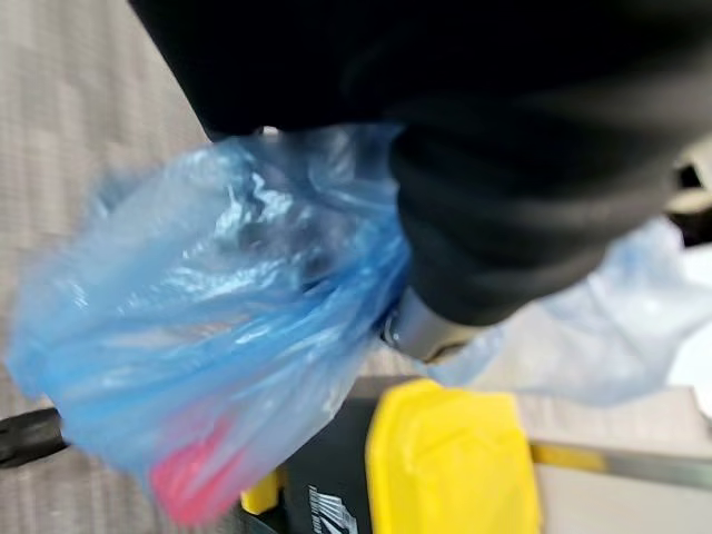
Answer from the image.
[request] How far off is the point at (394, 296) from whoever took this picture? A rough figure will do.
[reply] about 11 cm
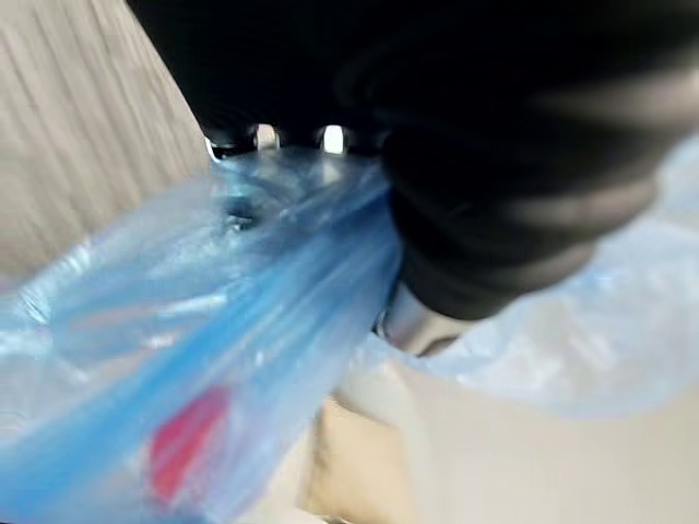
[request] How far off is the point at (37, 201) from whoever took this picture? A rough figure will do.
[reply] about 68 cm
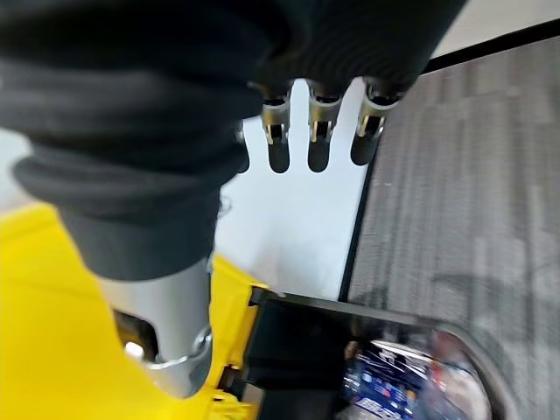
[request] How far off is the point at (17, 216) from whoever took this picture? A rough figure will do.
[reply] about 23 cm
